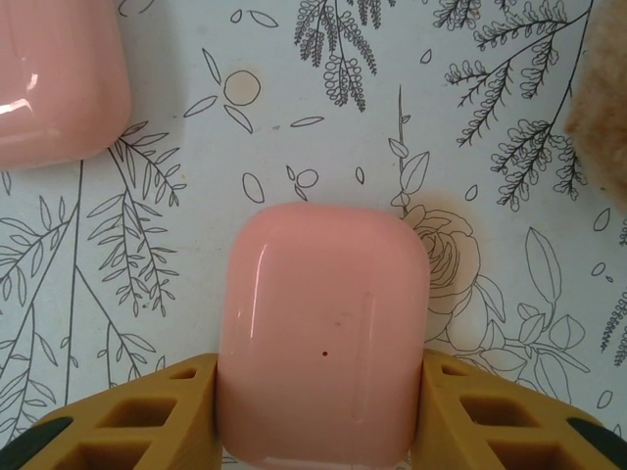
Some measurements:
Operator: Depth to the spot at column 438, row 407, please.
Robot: 7.1 centimetres
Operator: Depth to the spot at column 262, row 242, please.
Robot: 7.9 centimetres
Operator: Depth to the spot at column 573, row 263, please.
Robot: 10.2 centimetres
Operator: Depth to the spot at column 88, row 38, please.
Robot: 7.9 centimetres
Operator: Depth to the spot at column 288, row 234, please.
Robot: 7.9 centimetres
